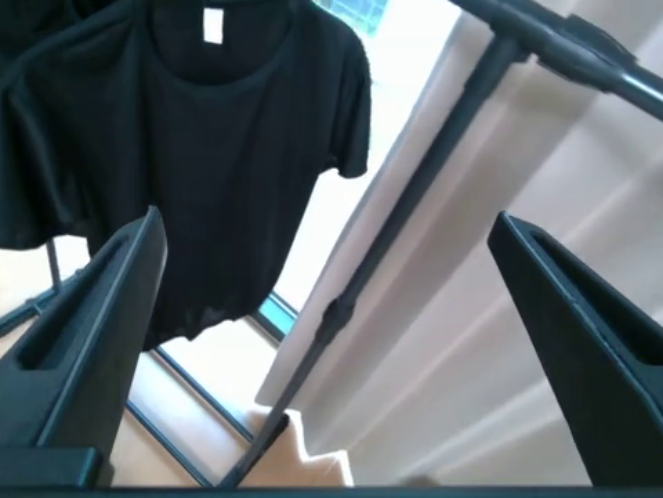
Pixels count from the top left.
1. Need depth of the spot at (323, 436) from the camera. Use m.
roughly 1.231 metres
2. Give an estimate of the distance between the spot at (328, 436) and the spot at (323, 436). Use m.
roughly 0.012 metres
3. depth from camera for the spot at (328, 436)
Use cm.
roughly 122.7 centimetres
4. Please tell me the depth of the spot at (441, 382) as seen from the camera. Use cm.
roughly 88.3 centimetres
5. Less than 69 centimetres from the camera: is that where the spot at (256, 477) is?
no
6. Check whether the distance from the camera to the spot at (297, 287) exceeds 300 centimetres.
no
